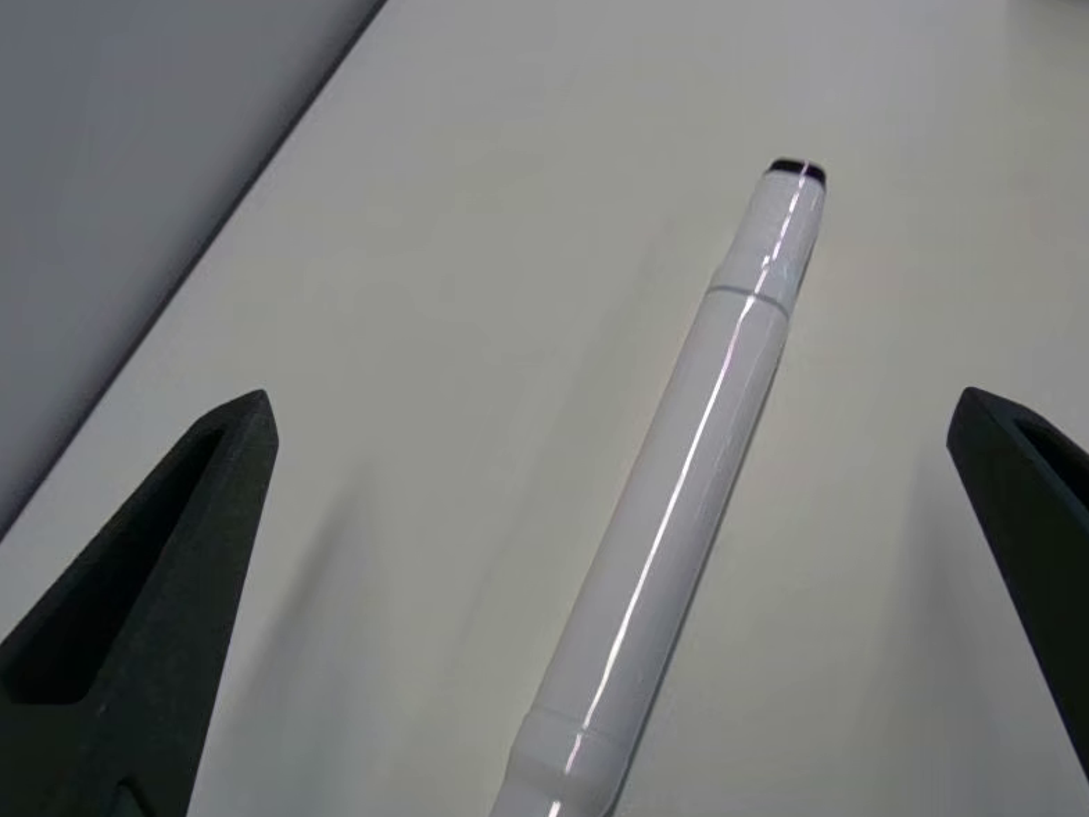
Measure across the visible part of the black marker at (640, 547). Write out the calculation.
Physical span ~ 1.8 cm
Edges: (605, 534), (702, 571)
Span in the image = sqrt((702 - 605)**2 + (571 - 534)**2) = 104 px
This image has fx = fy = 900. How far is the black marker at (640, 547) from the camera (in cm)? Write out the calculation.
Depth = focal length * physical span / span in the image = 900 * 1.8 / 104 = 15.6 cm
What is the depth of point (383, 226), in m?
0.202
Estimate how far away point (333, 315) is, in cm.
19.1
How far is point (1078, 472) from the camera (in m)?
0.099
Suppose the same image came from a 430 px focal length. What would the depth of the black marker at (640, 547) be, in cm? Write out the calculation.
Depth = focal length * physical span / span in the image = 430 * 1.8 / 104 = 7.4 cm
